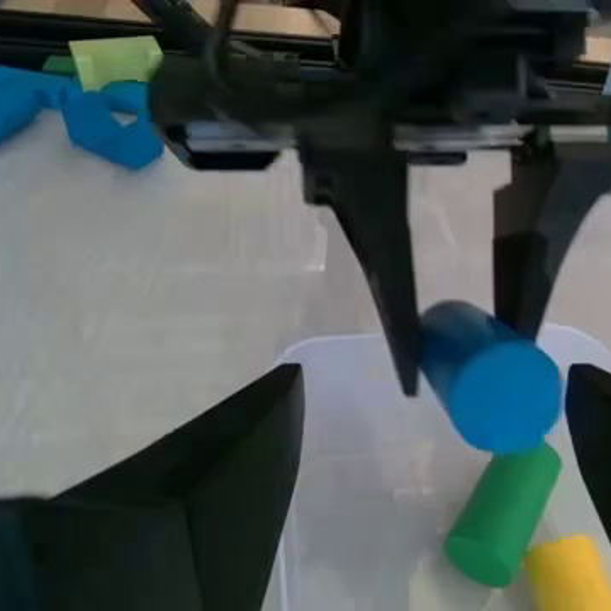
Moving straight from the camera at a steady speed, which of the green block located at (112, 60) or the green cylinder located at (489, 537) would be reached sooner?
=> the green cylinder
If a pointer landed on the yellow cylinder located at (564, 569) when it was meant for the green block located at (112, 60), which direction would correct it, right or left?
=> left
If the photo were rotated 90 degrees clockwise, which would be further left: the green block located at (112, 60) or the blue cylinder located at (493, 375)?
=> the blue cylinder
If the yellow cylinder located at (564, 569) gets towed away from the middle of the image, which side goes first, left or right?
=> right
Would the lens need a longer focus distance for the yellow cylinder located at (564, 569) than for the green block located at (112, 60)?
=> no
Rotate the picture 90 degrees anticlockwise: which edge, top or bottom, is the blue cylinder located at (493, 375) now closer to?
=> top
